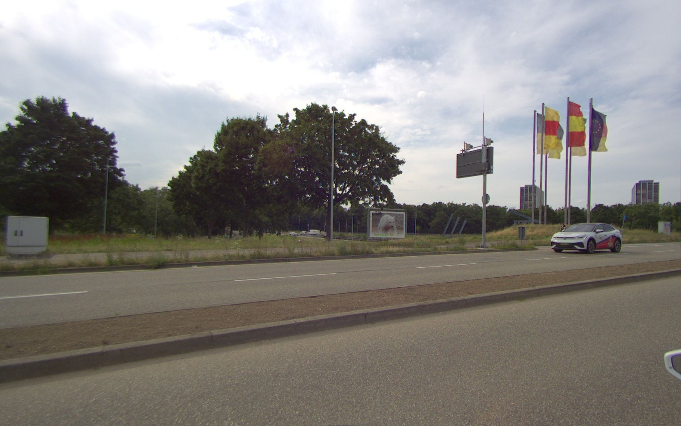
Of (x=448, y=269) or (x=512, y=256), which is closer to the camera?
(x=448, y=269)

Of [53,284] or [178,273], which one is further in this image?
[178,273]

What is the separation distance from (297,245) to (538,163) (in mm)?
51375

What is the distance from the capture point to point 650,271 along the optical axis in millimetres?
9349

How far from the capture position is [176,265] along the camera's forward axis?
11.4 metres

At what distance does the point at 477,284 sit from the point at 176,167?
4451 cm

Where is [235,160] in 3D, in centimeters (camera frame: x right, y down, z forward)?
(-1078, -531, 3511)

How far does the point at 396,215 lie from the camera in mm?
71085

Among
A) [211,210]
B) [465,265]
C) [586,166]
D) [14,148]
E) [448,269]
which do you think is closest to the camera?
[448,269]

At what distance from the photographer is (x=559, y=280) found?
730cm

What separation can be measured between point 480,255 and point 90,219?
7080 centimetres

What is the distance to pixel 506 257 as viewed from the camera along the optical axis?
13.6 meters

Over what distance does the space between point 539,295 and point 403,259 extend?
651cm

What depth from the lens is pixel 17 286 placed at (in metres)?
7.77

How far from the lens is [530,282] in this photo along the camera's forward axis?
7021 mm

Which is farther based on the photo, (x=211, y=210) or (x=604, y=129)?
(x=604, y=129)

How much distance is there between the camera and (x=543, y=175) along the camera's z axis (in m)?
60.8

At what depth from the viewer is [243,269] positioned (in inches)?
405

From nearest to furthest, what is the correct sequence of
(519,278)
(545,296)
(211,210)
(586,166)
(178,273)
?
1. (545,296)
2. (519,278)
3. (178,273)
4. (211,210)
5. (586,166)

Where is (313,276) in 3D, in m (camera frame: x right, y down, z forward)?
(-0.75, 1.48, 8.80)

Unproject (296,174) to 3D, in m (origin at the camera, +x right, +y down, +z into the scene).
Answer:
(-4.62, -3.92, 34.76)

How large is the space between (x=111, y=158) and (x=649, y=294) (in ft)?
156

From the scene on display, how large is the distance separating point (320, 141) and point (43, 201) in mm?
26918
